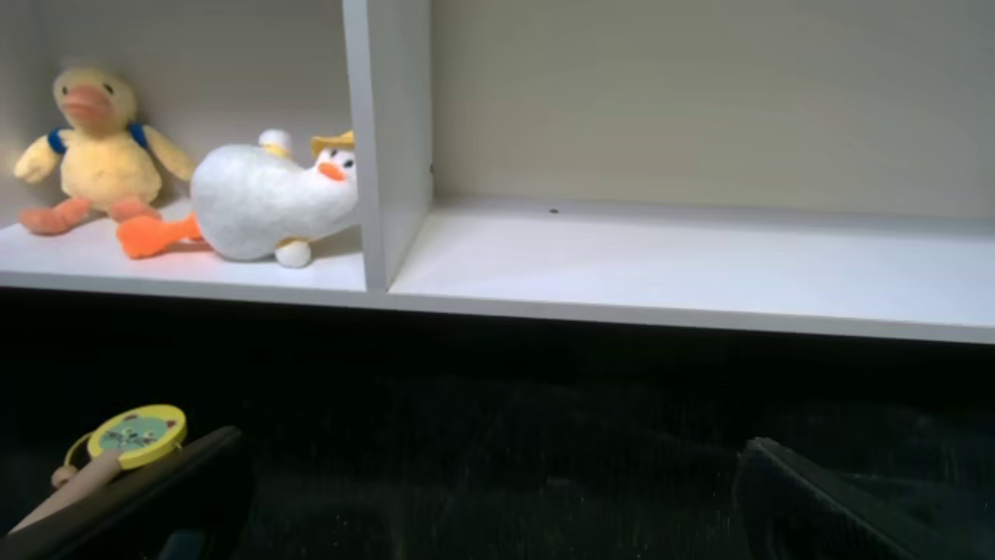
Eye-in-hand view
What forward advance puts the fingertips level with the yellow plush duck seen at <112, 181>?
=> 29.0 centimeters
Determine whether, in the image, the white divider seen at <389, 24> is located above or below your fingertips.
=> above
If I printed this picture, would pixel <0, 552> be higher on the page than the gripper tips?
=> no
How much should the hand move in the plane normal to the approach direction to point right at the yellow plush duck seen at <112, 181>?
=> 29.1 centimeters left, 3.7 centimeters down
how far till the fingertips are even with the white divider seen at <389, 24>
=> 24.2 centimeters
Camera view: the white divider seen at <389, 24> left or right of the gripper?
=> left
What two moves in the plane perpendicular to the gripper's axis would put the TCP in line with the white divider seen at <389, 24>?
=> 6.3 centimeters left, 6.8 centimeters up
